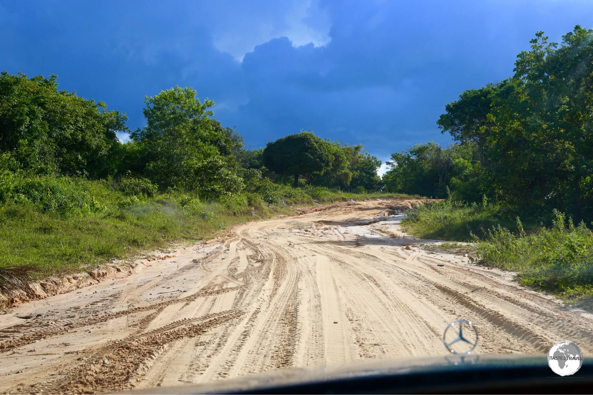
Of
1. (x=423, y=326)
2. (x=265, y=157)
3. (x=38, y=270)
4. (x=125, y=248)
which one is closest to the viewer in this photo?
(x=423, y=326)

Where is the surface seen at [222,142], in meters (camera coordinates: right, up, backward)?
(-6.31, 4.64, -31.69)

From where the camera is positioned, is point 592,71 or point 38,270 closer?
point 38,270

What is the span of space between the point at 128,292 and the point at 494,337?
5283 mm

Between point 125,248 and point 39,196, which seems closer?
point 125,248

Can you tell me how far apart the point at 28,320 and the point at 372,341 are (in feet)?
14.5

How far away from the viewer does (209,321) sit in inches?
171

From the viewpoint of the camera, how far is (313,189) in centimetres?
3600

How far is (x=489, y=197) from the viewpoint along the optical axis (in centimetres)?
1731

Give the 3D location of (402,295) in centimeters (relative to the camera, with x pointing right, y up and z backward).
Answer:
(153, -140, -535)

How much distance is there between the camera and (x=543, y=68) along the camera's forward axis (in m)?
13.4

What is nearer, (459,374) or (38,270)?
(459,374)

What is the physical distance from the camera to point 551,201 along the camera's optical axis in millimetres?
13711

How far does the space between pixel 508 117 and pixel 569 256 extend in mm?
10231

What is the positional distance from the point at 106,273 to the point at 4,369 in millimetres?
4379

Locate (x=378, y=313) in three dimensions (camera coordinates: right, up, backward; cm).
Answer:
(99, -140, -448)

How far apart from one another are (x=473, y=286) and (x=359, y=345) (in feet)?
10.5

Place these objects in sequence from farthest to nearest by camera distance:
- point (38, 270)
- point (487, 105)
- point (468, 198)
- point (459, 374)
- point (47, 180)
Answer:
point (487, 105) → point (468, 198) → point (47, 180) → point (38, 270) → point (459, 374)

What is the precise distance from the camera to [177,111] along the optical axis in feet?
77.6

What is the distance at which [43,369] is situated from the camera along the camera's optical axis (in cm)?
322

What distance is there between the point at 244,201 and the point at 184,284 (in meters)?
16.1

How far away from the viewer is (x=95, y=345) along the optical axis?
375 centimetres

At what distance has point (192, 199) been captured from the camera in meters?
18.1
